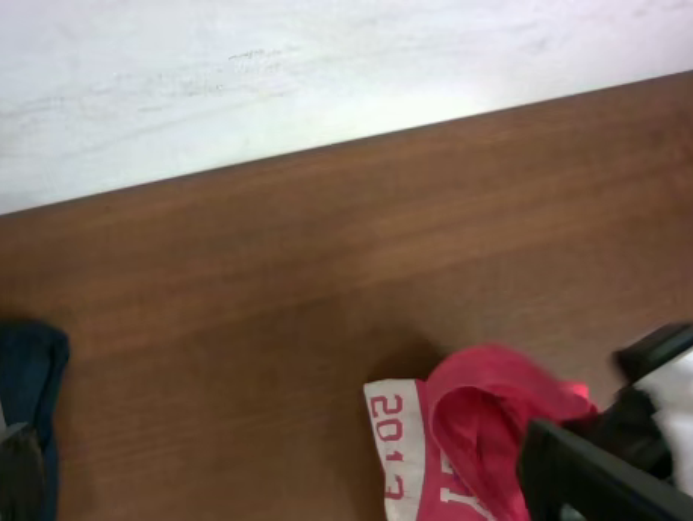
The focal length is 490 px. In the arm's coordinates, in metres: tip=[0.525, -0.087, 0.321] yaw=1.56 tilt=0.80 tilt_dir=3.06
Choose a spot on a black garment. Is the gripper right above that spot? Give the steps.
Black garment: pixel (29, 346)
Where the gripper would land: (253, 446)
Offset right in the image ≈ -0.176 m
Offset up in the image ≈ 0.071 m
Image right, in the arm's axes = (cos(yaw), sin(yaw)) = (cos(1.56), sin(1.56)) = (0.011, 1.000)
Image up, in the arm's axes = (-sin(yaw), cos(yaw)) = (-1.000, 0.011)
Move = offset right · image right + offset up · image up = -0.176 · (0.011, 1.000) + 0.071 · (-1.000, 0.011) = (-0.073, -0.175) m
Target = tip + move = (0.525, -0.087) + (-0.073, -0.175) = (0.452, -0.262) m
Distance to move = √((-0.073)² + (-0.175)²) = 0.190 m
Lined up (within 0.02 m)? 0.190 ≥ 0.02, so no
